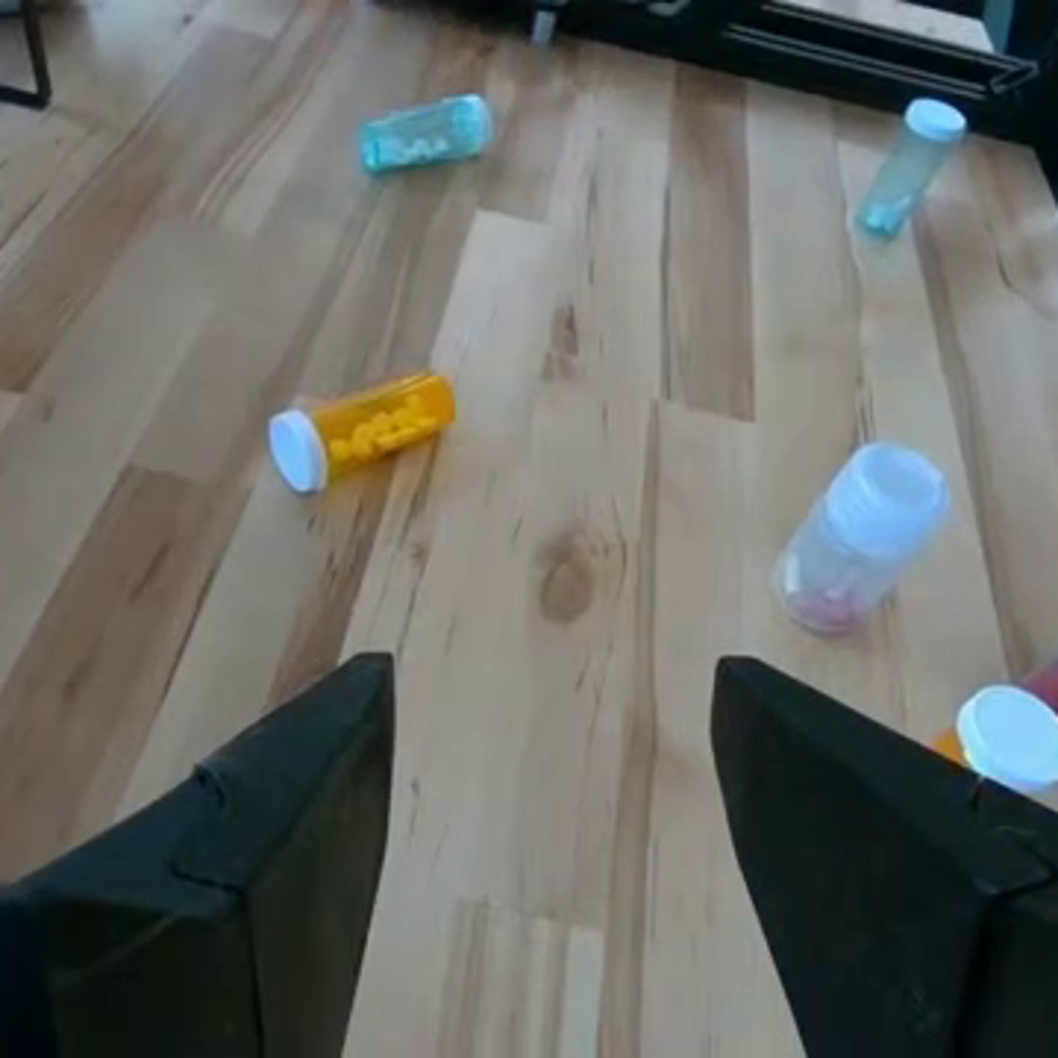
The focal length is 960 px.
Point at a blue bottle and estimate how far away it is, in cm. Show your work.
Location: (430, 133)
Endpoints: (362, 147), (492, 121)
Apparent size = √((492 - 362)² + (147 - 121)²) = 133 px
True size ≈ 6.6 cm
Depth = focal length · true size / apparent size = 960 · 6.6 / 133 = 47.6 cm
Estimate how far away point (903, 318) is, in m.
0.448
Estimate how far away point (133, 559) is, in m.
0.298
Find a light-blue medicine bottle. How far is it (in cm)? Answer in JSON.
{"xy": [933, 119], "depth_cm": 45.2}
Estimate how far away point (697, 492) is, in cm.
35.5
